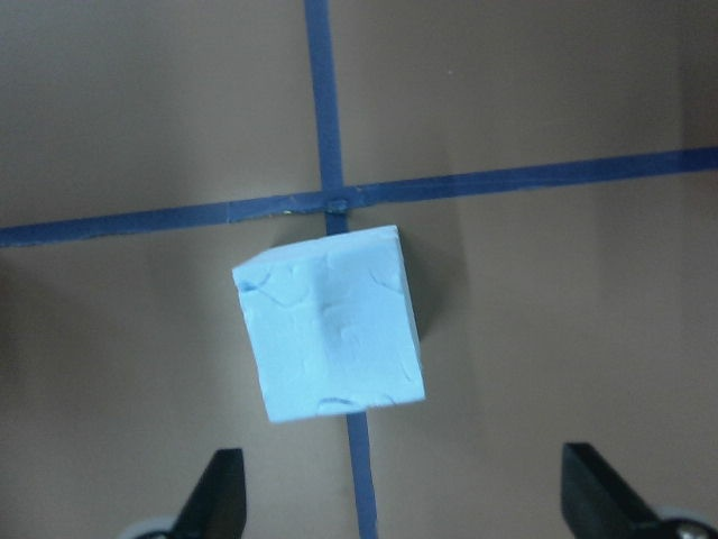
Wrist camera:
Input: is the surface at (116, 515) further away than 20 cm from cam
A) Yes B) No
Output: A
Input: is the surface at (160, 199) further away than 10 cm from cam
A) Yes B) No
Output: A
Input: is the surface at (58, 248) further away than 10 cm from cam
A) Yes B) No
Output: A
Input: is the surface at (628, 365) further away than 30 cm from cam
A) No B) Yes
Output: A
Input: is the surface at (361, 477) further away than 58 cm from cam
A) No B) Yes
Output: A
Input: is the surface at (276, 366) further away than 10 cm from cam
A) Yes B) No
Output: A
